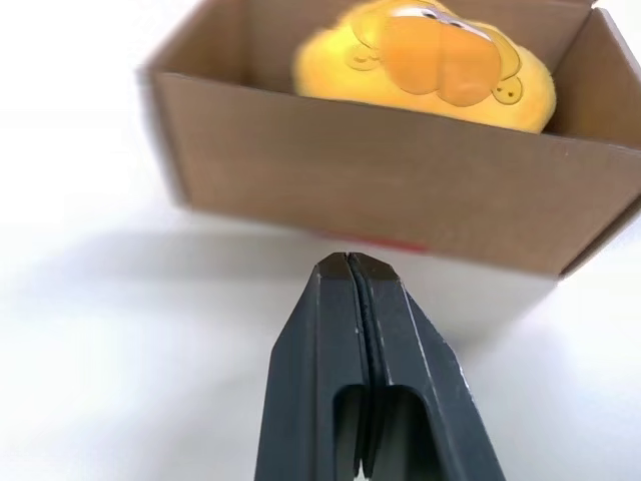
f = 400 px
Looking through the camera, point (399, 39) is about 0.140 m away.
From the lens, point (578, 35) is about 0.174 m away.
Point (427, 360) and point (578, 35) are 0.187 m apart.
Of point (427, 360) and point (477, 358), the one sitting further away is point (477, 358).
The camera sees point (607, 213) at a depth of 0.120 m.
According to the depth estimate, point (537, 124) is 0.145 m from the camera.
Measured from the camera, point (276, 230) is 0.159 m away.
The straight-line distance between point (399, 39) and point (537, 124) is 0.060 m.
